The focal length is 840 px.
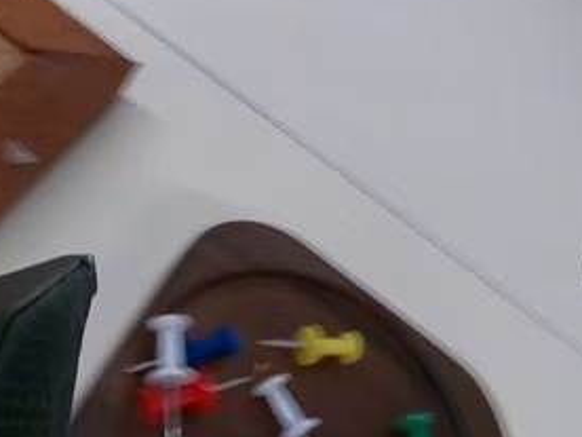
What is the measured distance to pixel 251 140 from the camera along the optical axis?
228 mm

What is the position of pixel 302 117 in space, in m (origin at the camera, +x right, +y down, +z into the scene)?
(0.003, -0.030, 0.248)

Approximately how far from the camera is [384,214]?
0.242m

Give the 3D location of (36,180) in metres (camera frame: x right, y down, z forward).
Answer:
(-0.052, -0.008, 0.169)

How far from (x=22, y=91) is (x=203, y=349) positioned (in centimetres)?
6.8

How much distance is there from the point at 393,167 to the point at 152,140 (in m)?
0.085

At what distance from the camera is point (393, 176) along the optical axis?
0.256m

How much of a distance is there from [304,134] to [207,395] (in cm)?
9.7

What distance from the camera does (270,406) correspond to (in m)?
0.180

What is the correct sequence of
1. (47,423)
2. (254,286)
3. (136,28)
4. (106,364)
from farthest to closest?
(136,28) > (254,286) > (106,364) > (47,423)

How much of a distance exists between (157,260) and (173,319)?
1.9 cm

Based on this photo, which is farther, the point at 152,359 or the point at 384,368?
the point at 384,368

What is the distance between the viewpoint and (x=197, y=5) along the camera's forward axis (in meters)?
0.248

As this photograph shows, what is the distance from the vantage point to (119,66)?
0.199 metres

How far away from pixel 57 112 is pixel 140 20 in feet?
0.193

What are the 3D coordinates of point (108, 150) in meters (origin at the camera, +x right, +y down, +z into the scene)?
(-0.043, -0.016, 0.194)

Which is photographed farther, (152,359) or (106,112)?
(106,112)

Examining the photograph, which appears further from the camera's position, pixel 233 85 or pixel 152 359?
pixel 233 85

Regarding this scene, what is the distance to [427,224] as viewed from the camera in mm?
251

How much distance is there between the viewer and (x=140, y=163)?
19.9 cm

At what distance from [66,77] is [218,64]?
6.1 centimetres

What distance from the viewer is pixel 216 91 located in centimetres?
23.1

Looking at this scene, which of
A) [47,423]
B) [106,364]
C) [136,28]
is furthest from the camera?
[136,28]
